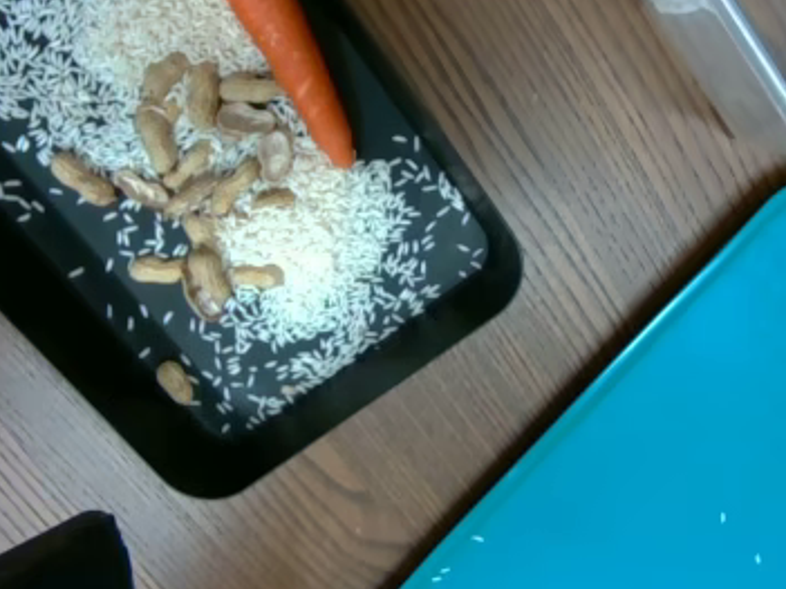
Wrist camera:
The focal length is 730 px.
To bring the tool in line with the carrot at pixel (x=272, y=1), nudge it left.
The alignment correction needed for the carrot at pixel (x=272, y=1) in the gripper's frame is 79 millimeters left and 51 millimeters up.
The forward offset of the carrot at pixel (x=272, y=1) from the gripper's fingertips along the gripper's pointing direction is 234 millimeters.
